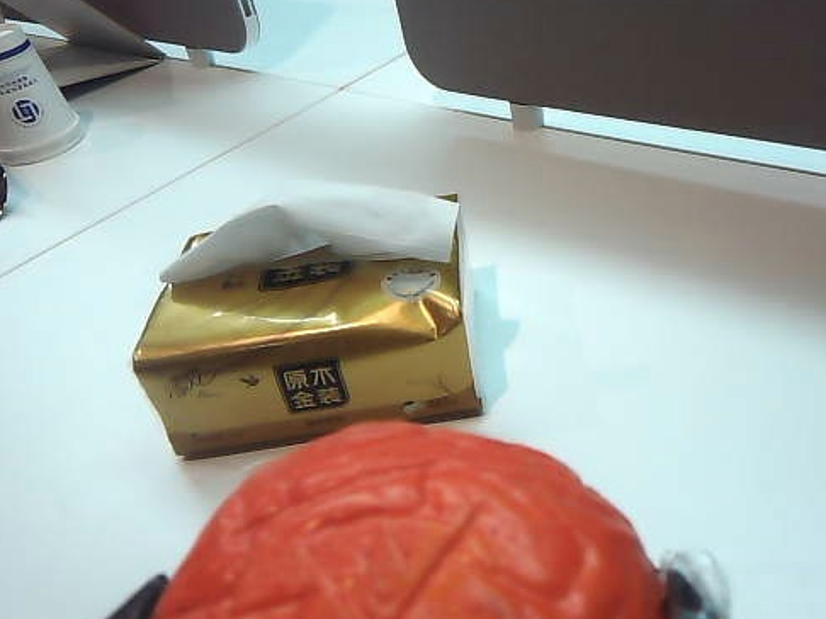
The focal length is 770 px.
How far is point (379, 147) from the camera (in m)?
0.574
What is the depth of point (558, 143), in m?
0.539
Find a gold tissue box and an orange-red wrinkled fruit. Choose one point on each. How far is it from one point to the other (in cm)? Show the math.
Gold tissue box: at (301, 347), depth ≈ 30.9 cm
Orange-red wrinkled fruit: at (403, 560), depth ≈ 8.3 cm
Gap across the image ≈ 6.8 cm
Depth gap = 30.9 - 8.3 = 22.6 cm
Total distance = sqrt(gap across the image^2 + depth gap^2) = sqrt(6.8^2 + 22.6^2) = 23.6 cm
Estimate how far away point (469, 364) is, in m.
0.320
